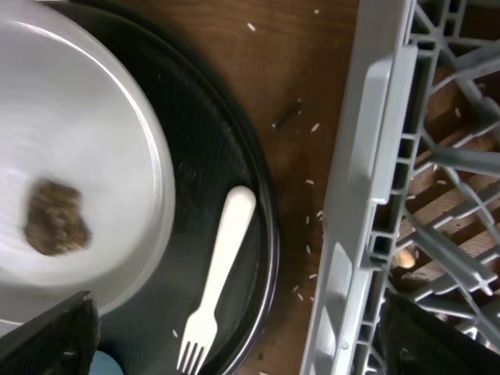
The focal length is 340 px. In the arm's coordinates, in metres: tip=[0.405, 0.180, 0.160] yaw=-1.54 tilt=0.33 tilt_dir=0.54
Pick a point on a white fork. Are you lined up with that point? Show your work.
White fork: at (241, 199)
Going straight down, the gripper lands at: (271, 205)
Error right in the image ~ -0.022 m
Error up in the image ~ 0.004 m
Image right, in the arm's axes = (cos(yaw), sin(yaw)) = (cos(-1.54), sin(-1.54)) = (0.031, -1.000)
Image up, in the arm's axes = (-sin(yaw), cos(yaw)) = (1.000, 0.031)
Move = error right * image right + error up * image up = -0.022 * (0.031, -1.000) + 0.004 * (1.000, 0.031) = (0.003, 0.022) m
Goal = tip + move = (0.405, 0.180) + (0.003, 0.022) = (0.408, 0.202) m
Distance to move = sqrt(0.003**2 + 0.022**2) = 0.022 m
Lined up (within 0.02 m)? 0.022 >= 0.02, so no
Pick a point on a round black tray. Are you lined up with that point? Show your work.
Round black tray: at (210, 135)
Going straight down, the gripper lands at: (271, 205)
Error right in the image ~ -0.046 m
Error up in the image ~ 0.050 m
Image right, in the arm's axes = (cos(yaw), sin(yaw)) = (cos(-1.54), sin(-1.54)) = (0.031, -1.000)
Image up, in the arm's axes = (-sin(yaw), cos(yaw)) = (1.000, 0.031)
Move = error right * image right + error up * image up = -0.046 * (0.031, -1.000) + 0.050 * (1.000, 0.031) = (0.049, 0.048) m
Goal = tip + move = (0.405, 0.180) + (0.049, 0.048) = (0.454, 0.228) m
Distance to move = sqrt(0.049**2 + 0.048**2) = 0.069 m
Lined up (within 0.02 m)? 0.069 >= 0.02, so no
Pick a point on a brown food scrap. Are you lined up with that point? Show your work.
Brown food scrap: at (57, 234)
Going straight down, the gripper lands at: (271, 205)
Error right in the image ~ -0.168 m
Error up in the image ~ -0.029 m
Image right, in the arm's axes = (cos(yaw), sin(yaw)) = (cos(-1.54), sin(-1.54)) = (0.031, -1.000)
Image up, in the arm's axes = (-sin(yaw), cos(yaw)) = (1.000, 0.031)
Move = error right * image right + error up * image up = -0.168 * (0.031, -1.000) + (-0.029) * (1.000, 0.031) = (-0.034, 0.167) m
Goal = tip + move = (0.405, 0.180) + (-0.034, 0.167) = (0.371, 0.347) m
Distance to move = sqrt((-0.034)**2 + 0.167**2) = 0.170 m
Lined up (within 0.02 m)? 0.170 >= 0.02, so no
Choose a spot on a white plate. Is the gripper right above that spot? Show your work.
White plate: at (27, 109)
Going straight down, the gripper lands at: (271, 205)
Error right in the image ~ -0.179 m
Error up in the image ~ 0.069 m
Image right, in the arm's axes = (cos(yaw), sin(yaw)) = (cos(-1.54), sin(-1.54)) = (0.031, -1.000)
Image up, in the arm's axes = (-sin(yaw), cos(yaw)) = (1.000, 0.031)
Move = error right * image right + error up * image up = -0.179 * (0.031, -1.000) + 0.069 * (1.000, 0.031) = (0.063, 0.181) m
Goal = tip + move = (0.405, 0.180) + (0.063, 0.181) = (0.468, 0.361) m
Distance to move = sqrt(0.063**2 + 0.181**2) = 0.192 m
Lined up (within 0.02 m)? 0.192 >= 0.02, so no
